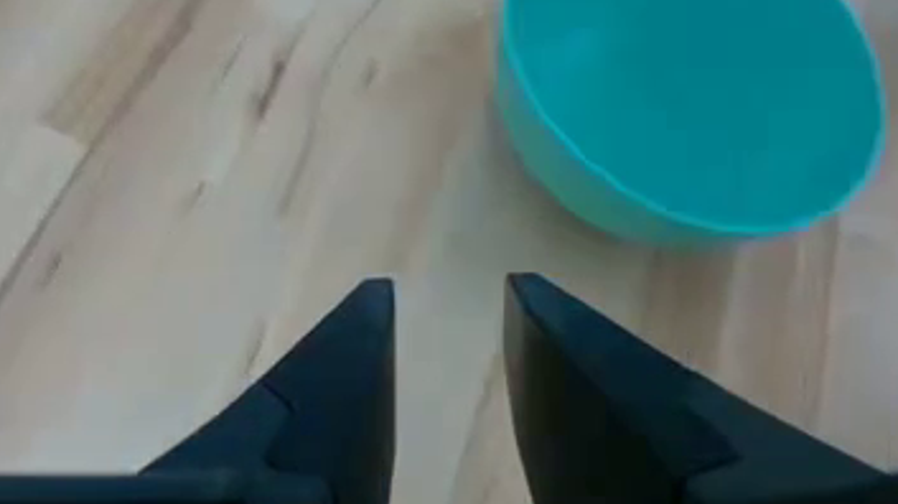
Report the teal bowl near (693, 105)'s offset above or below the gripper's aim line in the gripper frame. Down by 43 millimeters
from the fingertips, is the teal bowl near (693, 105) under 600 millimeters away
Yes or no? Yes
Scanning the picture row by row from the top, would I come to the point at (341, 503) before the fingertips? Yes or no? No
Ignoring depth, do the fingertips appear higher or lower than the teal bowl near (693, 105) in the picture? Lower
